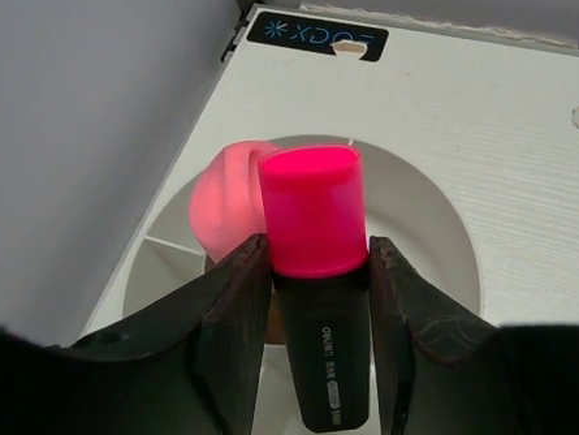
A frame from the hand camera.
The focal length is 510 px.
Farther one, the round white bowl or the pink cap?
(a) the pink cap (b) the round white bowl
b
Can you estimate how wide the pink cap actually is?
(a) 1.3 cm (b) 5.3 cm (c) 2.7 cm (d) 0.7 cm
c
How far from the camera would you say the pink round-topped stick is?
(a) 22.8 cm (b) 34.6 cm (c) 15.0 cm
c
